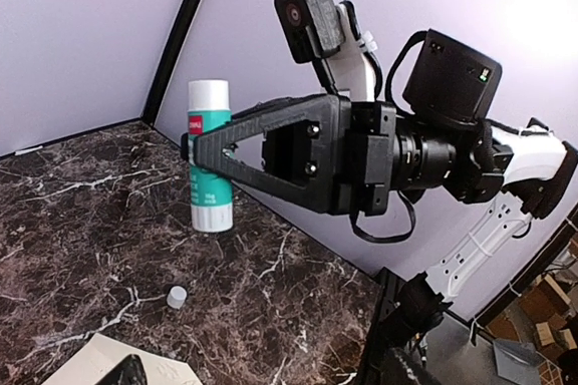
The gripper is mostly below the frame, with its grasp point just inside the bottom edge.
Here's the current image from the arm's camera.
From the wrist camera's point of view, how high or low is the glue stick seen at [209, 108] relative to the gripper's aim?
5.5 centimetres up relative to the gripper axis.
Left or right: which way must the jaws travel to line up with the glue stick seen at [209, 108]?
Hmm, left.
How far forward until the jaws are level with the glue stick seen at [209, 108]?
About 11.1 centimetres along the axis.
